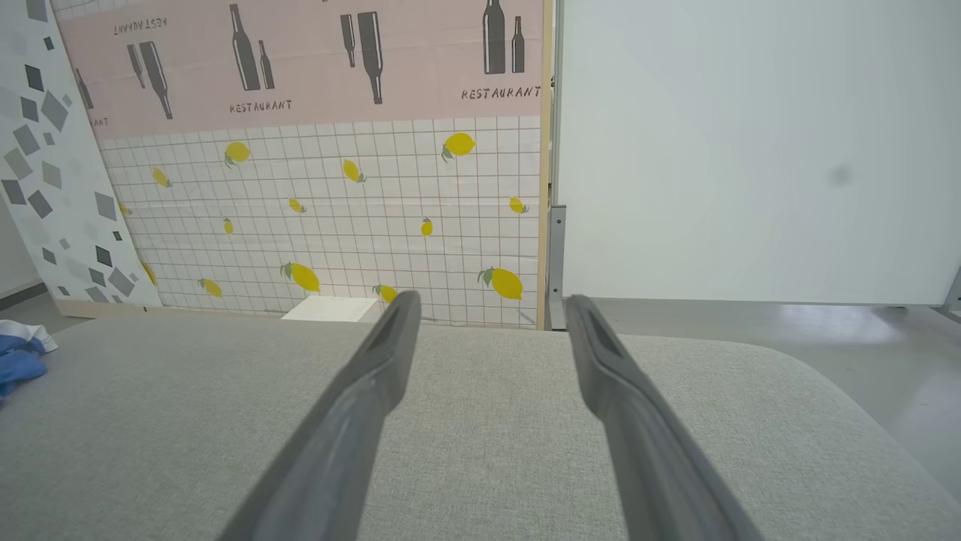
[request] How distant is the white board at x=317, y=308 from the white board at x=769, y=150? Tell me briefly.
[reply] Around 124.4 cm.
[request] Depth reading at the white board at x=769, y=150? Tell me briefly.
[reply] Somewhere near 91.3 cm.
